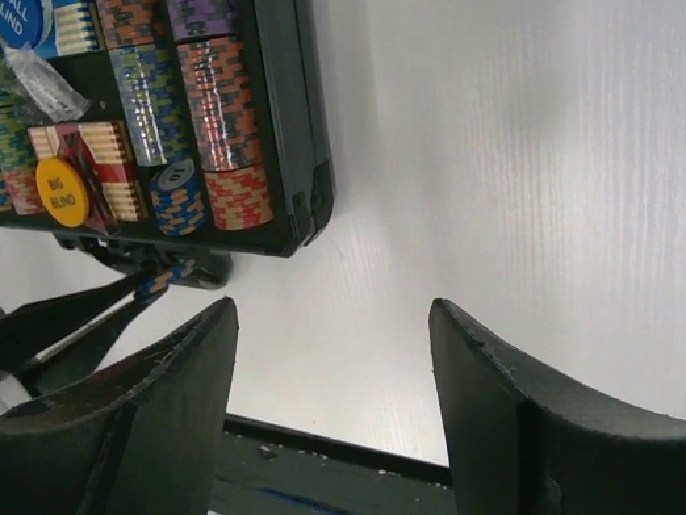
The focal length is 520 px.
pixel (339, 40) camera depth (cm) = 28
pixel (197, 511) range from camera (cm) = 11
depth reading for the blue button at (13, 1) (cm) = 29
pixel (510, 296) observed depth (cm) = 30
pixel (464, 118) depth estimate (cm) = 27
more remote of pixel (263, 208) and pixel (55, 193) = pixel (55, 193)
